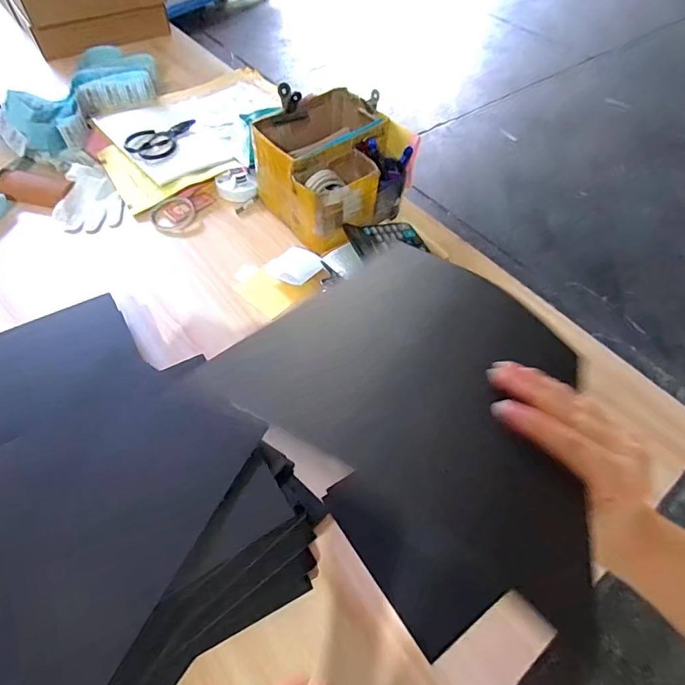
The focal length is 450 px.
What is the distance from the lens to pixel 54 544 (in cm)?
41.2

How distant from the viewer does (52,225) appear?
2.738 ft

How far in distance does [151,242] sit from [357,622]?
27.76 inches

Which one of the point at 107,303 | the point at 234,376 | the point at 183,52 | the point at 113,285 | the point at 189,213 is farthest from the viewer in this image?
the point at 183,52

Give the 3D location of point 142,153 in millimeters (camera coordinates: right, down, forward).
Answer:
(-412, -389, 915)

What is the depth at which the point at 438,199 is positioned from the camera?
7.722ft

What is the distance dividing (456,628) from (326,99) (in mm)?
886

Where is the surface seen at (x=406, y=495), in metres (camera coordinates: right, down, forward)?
(0.083, 0.198, 0.575)

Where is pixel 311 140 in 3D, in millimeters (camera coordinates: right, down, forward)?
(-62, -409, 903)

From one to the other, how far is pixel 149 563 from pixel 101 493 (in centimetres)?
8.5

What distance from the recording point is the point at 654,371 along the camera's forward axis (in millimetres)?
1665

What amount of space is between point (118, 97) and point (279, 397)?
0.887 meters

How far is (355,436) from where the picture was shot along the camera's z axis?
600mm

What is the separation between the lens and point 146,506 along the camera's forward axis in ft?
1.547

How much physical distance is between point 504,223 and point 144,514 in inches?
82.96

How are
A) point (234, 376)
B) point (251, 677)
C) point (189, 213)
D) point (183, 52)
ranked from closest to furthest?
point (251, 677)
point (234, 376)
point (189, 213)
point (183, 52)

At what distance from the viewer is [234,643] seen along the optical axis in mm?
482

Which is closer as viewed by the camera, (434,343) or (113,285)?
(434,343)

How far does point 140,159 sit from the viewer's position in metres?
0.907

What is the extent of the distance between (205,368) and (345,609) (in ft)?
1.078

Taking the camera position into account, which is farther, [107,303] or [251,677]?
[107,303]

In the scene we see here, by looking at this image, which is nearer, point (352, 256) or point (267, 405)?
point (267, 405)

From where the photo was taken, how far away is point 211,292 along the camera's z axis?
75.5cm
